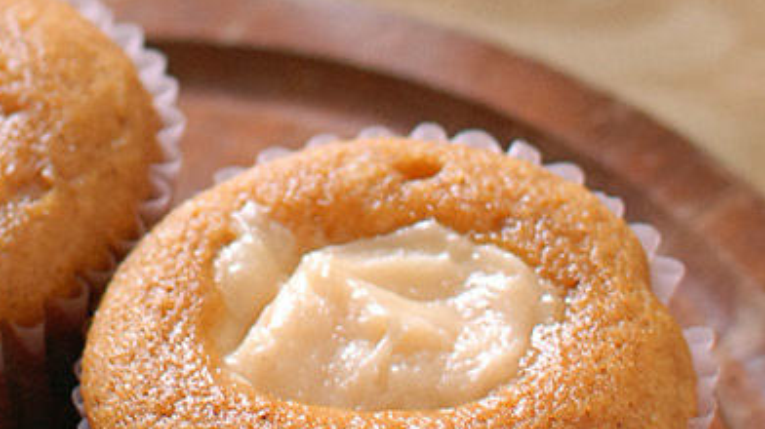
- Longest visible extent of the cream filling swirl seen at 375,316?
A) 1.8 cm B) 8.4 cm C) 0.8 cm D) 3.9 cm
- D
